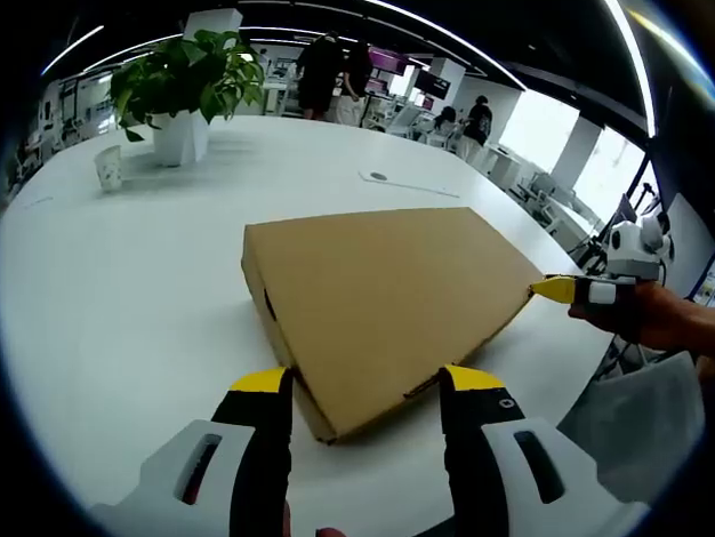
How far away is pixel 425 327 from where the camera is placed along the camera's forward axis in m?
0.138

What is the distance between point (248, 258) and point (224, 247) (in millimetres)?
146

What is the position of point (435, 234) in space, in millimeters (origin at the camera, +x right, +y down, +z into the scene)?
(72, -31, 214)

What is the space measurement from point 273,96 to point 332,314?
3366mm

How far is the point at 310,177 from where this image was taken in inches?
18.12

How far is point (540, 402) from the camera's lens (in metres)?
0.207

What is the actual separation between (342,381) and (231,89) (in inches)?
21.14

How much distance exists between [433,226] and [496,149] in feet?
16.777

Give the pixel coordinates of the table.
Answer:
(120, 289)

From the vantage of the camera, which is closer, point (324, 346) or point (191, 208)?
point (324, 346)

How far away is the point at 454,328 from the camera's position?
0.143 m

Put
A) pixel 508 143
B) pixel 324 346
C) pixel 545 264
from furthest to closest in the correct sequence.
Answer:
pixel 508 143
pixel 545 264
pixel 324 346

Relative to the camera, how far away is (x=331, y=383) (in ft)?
0.338

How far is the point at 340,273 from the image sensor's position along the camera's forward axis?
15.1cm

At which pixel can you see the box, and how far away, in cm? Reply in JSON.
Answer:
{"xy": [377, 301], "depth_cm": 14.3}

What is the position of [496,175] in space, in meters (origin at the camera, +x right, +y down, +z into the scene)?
(2.839, -1.916, 4.118)

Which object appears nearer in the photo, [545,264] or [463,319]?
[463,319]

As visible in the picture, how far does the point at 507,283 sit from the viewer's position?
0.644 feet

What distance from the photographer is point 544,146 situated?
3.528 meters
